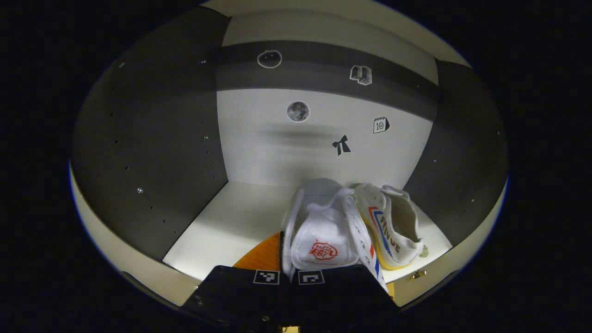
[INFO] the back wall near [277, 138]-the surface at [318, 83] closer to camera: the surface at [318, 83]
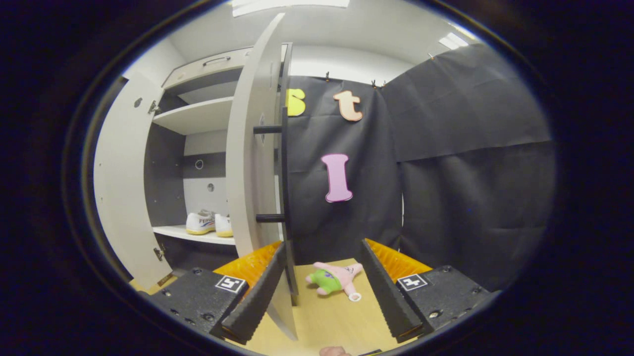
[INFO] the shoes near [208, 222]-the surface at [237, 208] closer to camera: the surface at [237, 208]
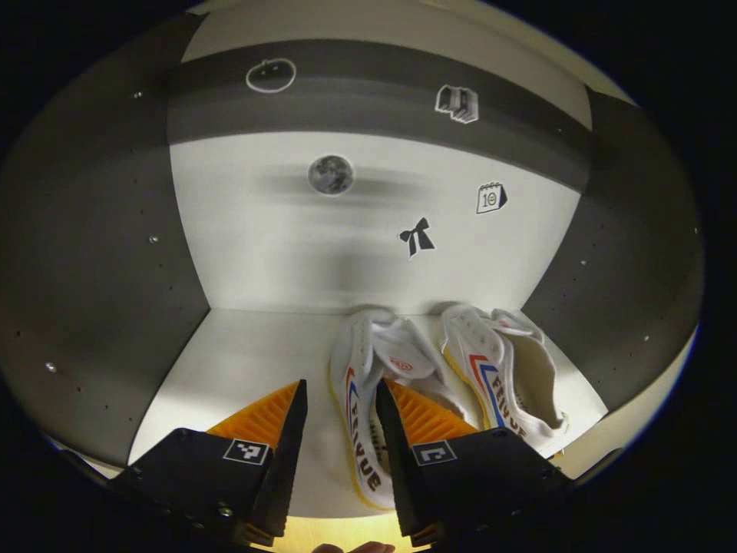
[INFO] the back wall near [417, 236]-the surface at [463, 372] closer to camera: the surface at [463, 372]
